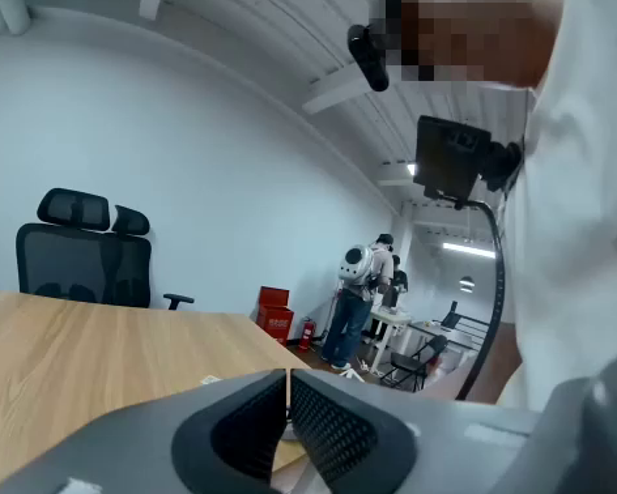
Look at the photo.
The distance between the lens and point (218,140) is 1.33m.
Looking through the camera, point (297,233) is about 1.91m away.
A straight line from point (226,294) to point (160,254) would be 0.62m long.
The range offset of point (337,199) beyond point (160,254) is 1.03m.
The camera sees point (370,157) at a depth of 2.42m.
Point (337,199) and point (297,233) are 0.66m apart.
From the viewpoint of this photo, point (247,199) is 1.55m away.
Looking through the camera, point (226,294) is about 1.53m away.
